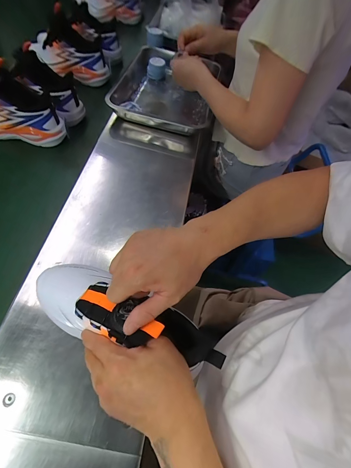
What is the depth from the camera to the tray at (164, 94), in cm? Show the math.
Edge pixels: (127, 67), (205, 127)
True span across the view ≈ 27.5 cm
Apparent span = √((205 - 127)² + (127 - 67)²) = 98 px
Focal length ≈ 250 px
Depth = focal length · true span / apparent span = 250 · 27.5 / 98 = 70.2 cm
